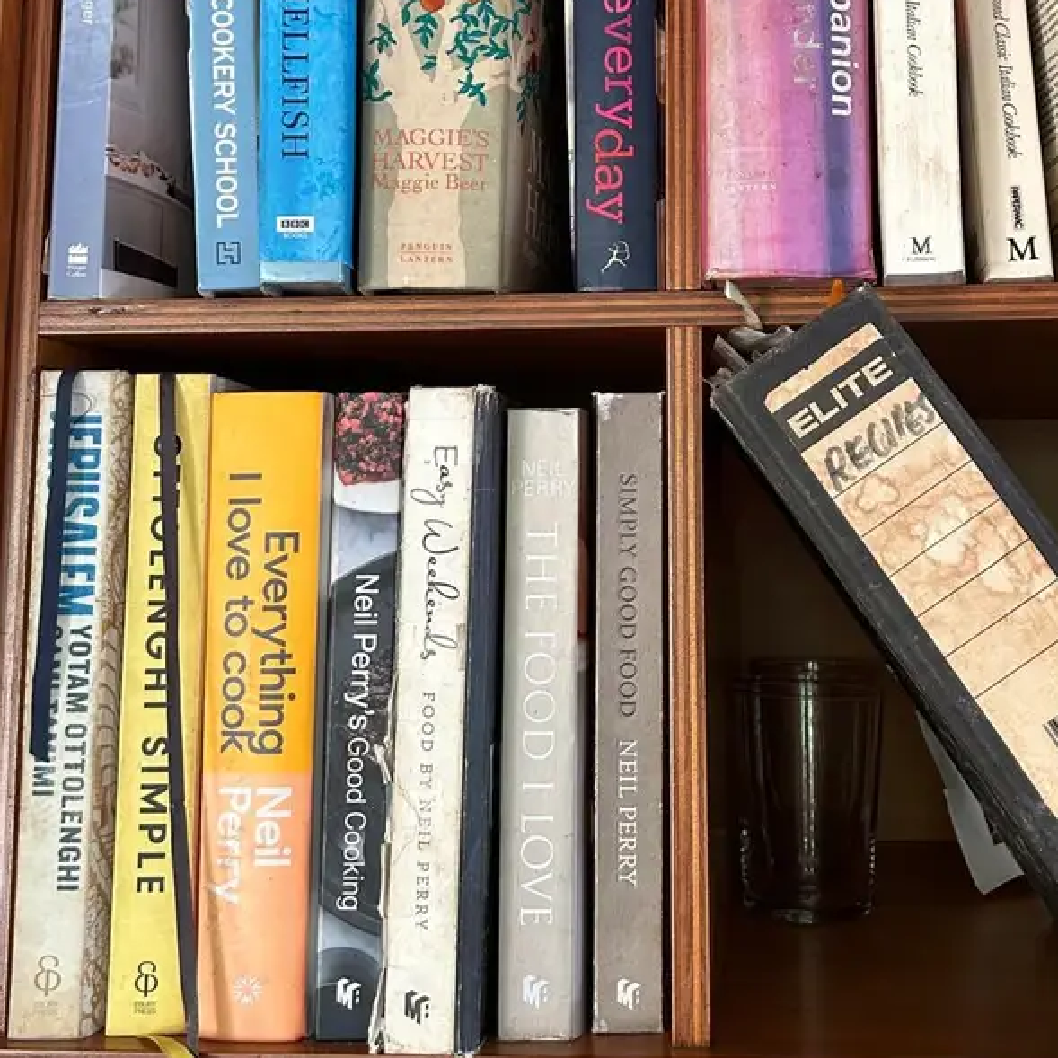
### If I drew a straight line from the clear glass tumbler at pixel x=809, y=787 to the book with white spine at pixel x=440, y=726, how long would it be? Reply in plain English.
Straight line: 9.8 in.

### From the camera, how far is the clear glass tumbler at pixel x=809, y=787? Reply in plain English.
About 43.6 in from the camera.

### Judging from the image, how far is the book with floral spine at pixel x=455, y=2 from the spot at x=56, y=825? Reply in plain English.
Approximately 14.7 in.

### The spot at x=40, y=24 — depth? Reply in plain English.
That's 38.5 in.

